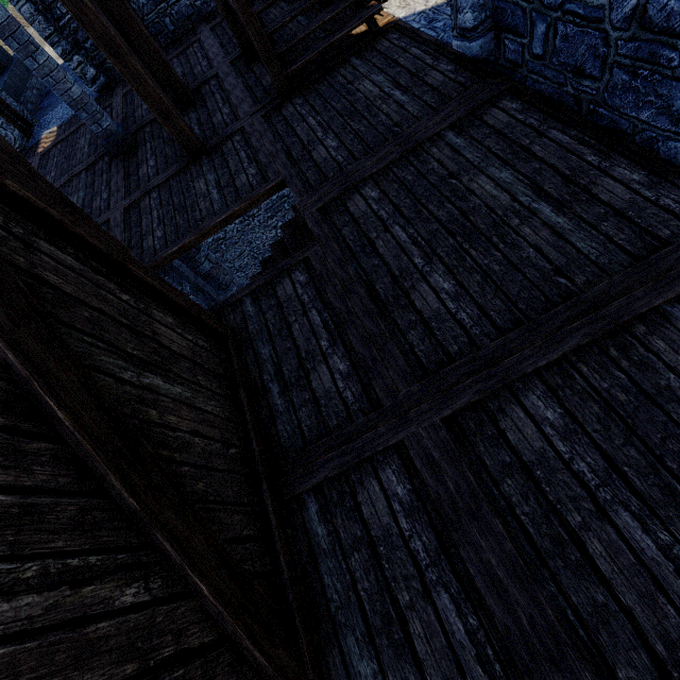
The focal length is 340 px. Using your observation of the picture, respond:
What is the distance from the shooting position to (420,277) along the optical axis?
328cm

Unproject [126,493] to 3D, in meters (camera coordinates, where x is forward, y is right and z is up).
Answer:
(1.57, -0.99, -0.71)

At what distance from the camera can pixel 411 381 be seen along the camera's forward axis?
283 centimetres

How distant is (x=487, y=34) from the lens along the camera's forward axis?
3.88m

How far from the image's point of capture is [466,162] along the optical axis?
3.72 metres

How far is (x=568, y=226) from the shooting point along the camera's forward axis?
295 centimetres

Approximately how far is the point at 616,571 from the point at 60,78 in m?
10.2

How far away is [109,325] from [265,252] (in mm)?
15702

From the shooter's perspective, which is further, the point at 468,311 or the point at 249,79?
the point at 249,79

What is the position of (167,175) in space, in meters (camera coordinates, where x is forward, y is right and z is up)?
(6.23, -3.16, 3.01)

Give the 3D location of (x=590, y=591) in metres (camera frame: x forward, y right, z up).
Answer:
(1.93, 1.42, -1.42)

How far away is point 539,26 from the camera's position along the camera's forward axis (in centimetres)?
330

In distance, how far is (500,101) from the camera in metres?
3.94

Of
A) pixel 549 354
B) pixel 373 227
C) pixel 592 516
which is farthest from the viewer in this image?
pixel 373 227

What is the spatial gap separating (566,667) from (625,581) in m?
0.56

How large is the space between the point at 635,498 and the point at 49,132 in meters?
15.8

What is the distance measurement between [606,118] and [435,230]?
180cm

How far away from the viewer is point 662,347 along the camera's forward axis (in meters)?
2.30

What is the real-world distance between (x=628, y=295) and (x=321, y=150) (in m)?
4.09

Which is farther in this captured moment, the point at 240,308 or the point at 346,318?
the point at 240,308

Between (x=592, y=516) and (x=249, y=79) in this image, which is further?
(x=249, y=79)

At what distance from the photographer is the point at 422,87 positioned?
15.1 ft

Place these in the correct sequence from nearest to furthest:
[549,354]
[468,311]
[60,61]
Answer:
[549,354]
[468,311]
[60,61]
